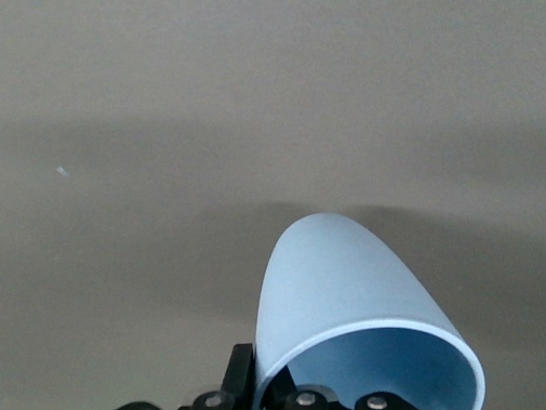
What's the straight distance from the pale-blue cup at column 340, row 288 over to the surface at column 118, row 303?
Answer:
That's roughly 25.2 centimetres.
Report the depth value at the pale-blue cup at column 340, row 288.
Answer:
Estimated at 14.4 centimetres.
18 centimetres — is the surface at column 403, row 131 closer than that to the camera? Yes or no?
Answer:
No
